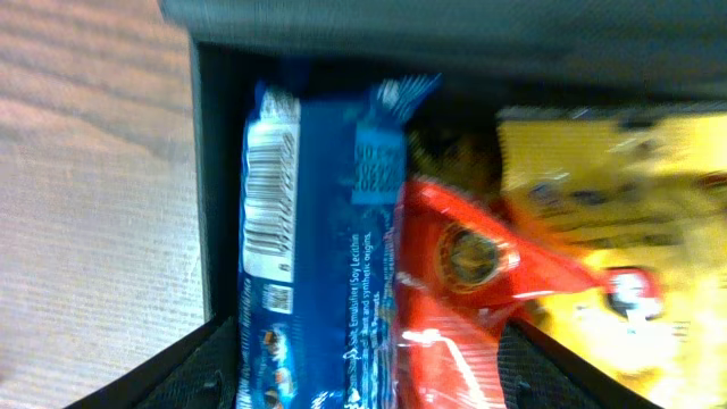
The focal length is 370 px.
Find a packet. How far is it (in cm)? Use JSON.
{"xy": [324, 152], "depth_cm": 9.7}
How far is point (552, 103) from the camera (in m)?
0.126
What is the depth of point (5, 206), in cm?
18.1
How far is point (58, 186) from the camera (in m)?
0.175
